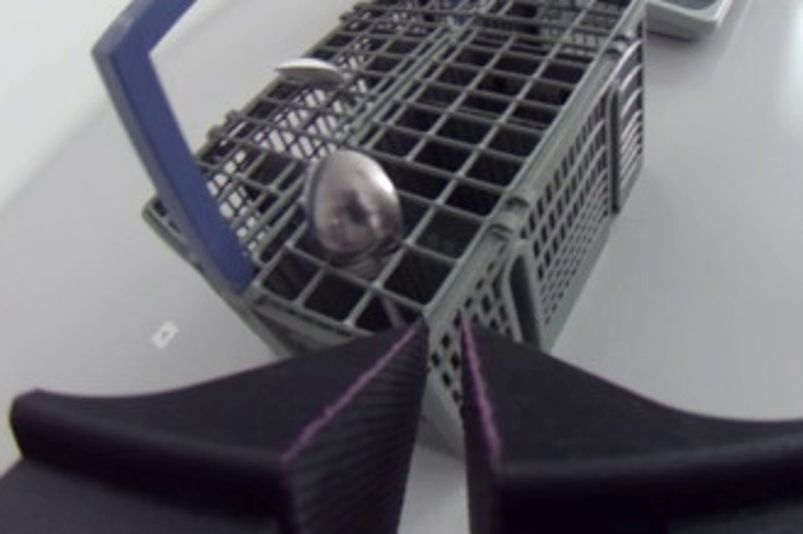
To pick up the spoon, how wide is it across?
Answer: 0.027 metres
